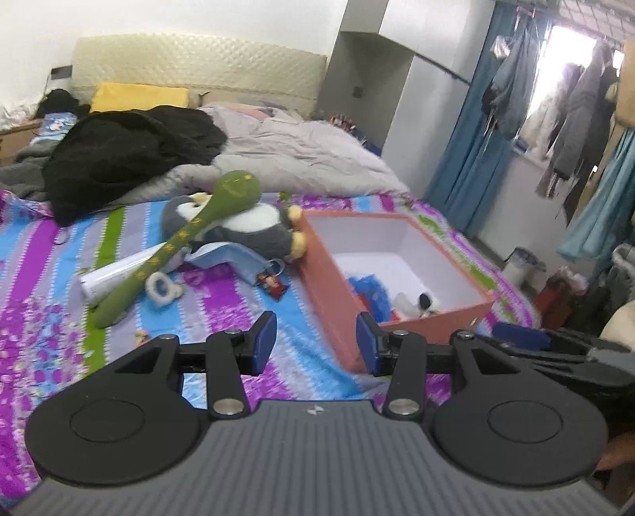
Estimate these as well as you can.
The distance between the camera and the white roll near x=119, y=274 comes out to 44.2cm.
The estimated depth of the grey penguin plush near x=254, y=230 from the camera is 58.4cm.
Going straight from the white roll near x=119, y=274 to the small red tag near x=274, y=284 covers 29.9cm.
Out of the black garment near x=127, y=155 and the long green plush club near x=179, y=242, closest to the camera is the long green plush club.
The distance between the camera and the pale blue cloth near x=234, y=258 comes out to 56.4cm.
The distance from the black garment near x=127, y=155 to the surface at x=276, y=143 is 66.2cm.
